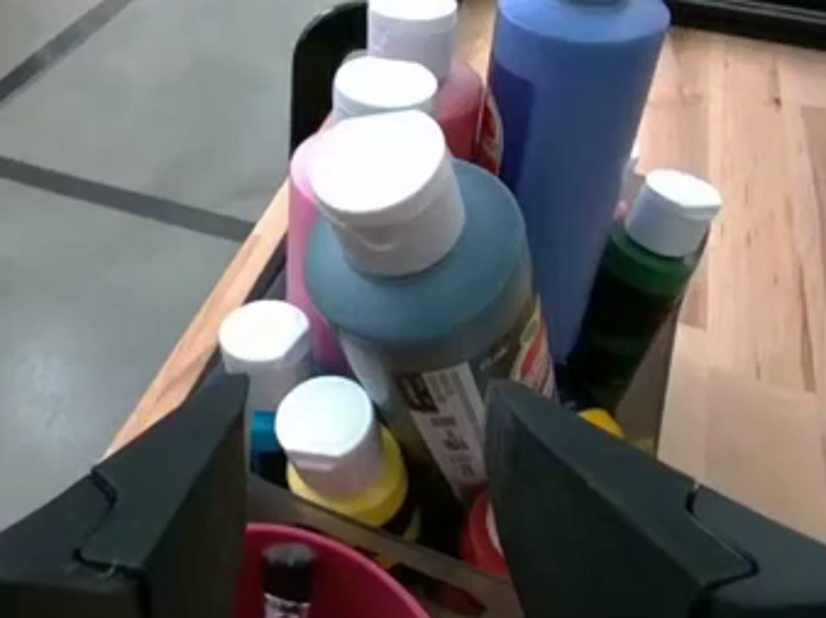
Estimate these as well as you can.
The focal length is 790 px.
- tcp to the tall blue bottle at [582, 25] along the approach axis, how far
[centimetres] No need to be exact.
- 14 cm
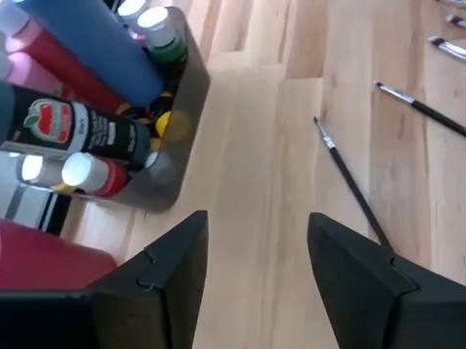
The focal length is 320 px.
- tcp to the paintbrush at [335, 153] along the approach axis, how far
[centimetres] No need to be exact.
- 17 cm
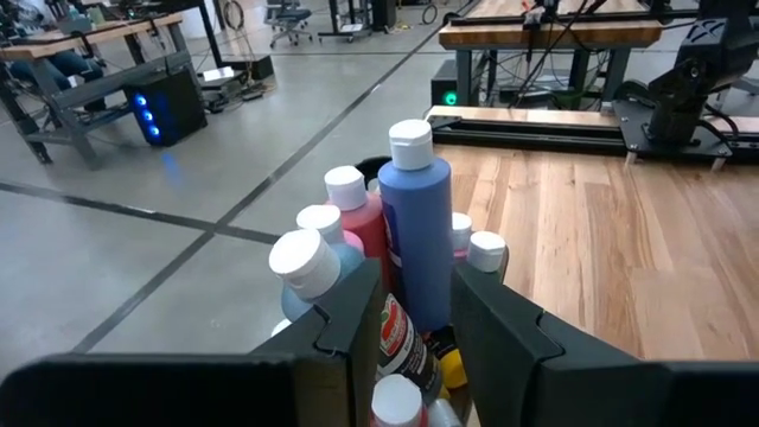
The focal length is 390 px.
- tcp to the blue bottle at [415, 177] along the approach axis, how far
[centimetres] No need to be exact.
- 15 cm
